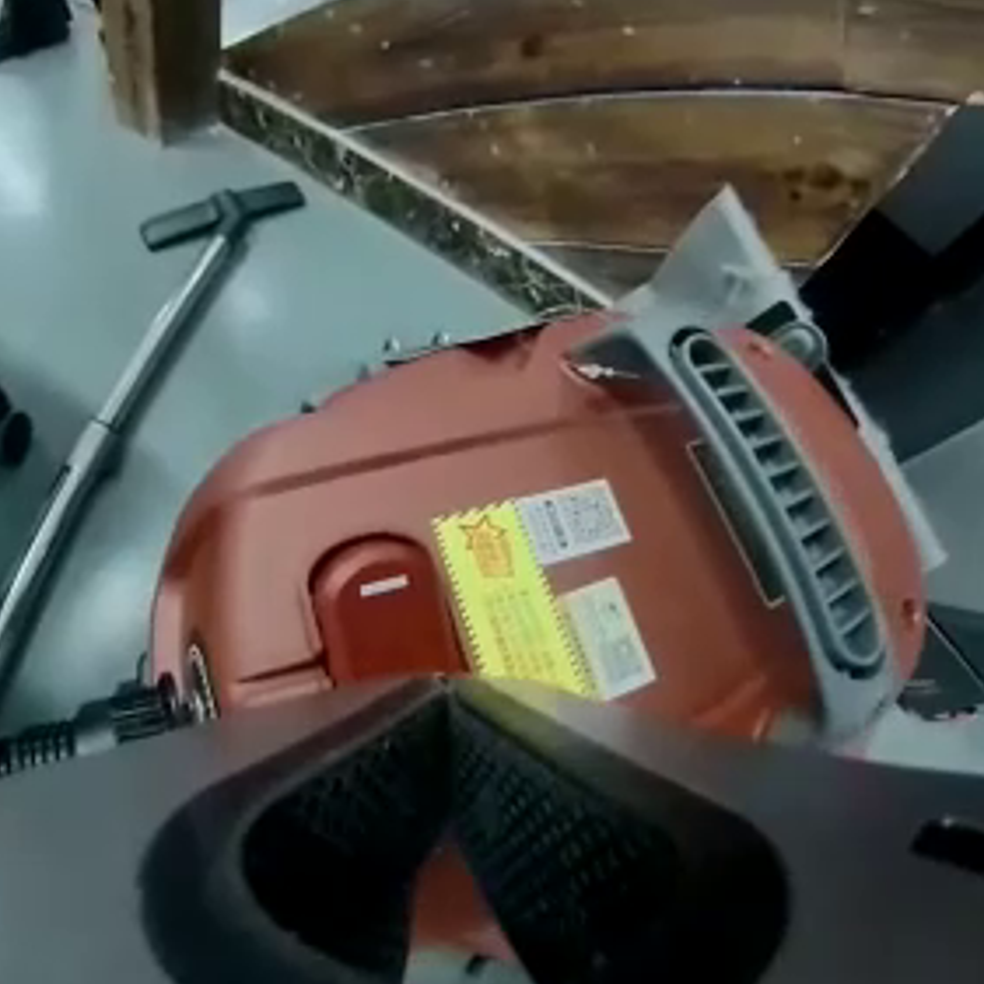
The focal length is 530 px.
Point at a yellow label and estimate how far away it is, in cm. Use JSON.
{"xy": [509, 618], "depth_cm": 14.1}
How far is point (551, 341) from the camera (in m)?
0.196
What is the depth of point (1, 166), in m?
0.767
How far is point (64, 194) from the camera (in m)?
0.760
